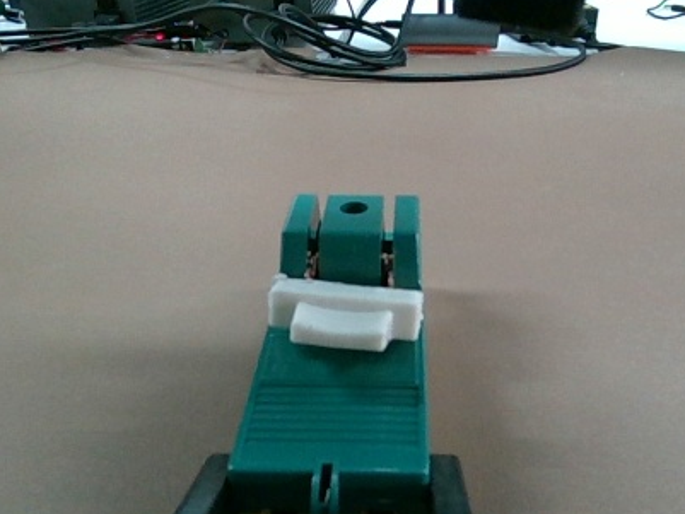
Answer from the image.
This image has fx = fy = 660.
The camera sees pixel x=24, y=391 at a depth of 21 centimetres.
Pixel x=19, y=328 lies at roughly 24 centimetres from the camera.
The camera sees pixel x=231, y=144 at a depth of 41 centimetres.
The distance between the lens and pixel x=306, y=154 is 39 centimetres.
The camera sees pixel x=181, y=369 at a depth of 22 centimetres.
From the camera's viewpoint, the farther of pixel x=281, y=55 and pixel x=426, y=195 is pixel x=281, y=55.
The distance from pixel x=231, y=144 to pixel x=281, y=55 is 18 centimetres.
